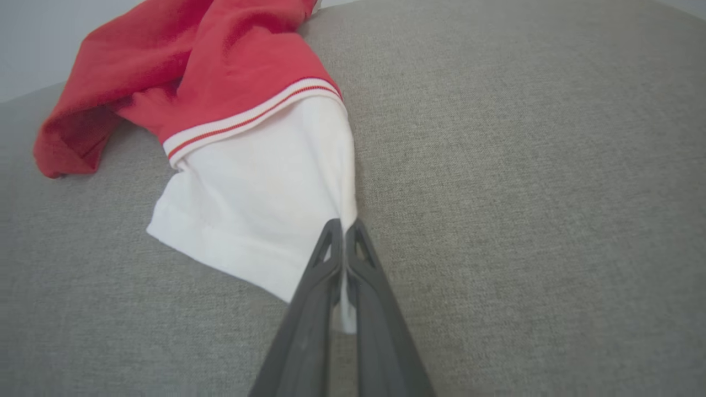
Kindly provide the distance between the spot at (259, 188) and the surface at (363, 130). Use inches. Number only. 2.8
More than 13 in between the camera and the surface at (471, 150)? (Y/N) N
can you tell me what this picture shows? a dark two-fingered gripper is at the edge of a red and white piece of clothing lying on a plain grey surface.
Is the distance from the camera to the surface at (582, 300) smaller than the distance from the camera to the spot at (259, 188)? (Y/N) Y
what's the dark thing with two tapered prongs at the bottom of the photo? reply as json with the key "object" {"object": "gripper"}
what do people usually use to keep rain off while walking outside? an umbrella
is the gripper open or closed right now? closed, or very nearly
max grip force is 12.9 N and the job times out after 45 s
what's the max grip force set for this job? 12.9 N
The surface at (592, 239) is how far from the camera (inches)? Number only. 4.4
